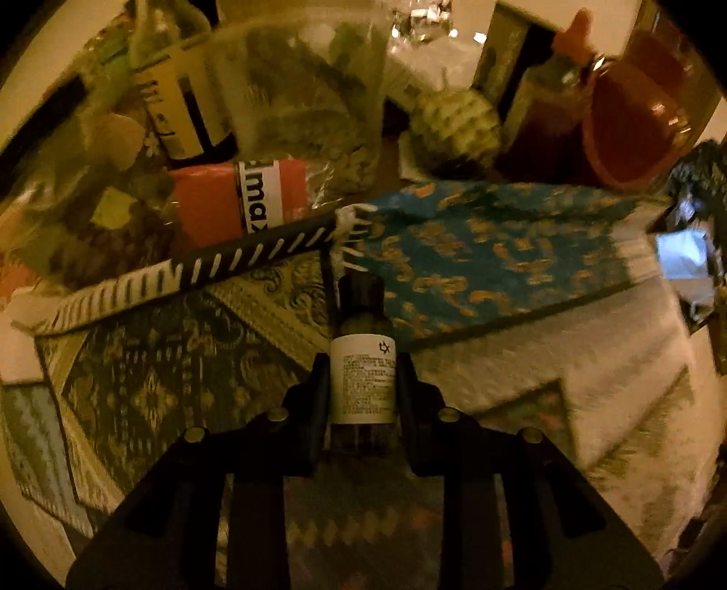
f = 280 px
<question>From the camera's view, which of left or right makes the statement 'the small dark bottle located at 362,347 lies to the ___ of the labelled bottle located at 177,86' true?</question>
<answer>right</answer>
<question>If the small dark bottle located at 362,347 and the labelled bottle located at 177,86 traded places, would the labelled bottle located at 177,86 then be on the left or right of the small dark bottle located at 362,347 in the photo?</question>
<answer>right</answer>
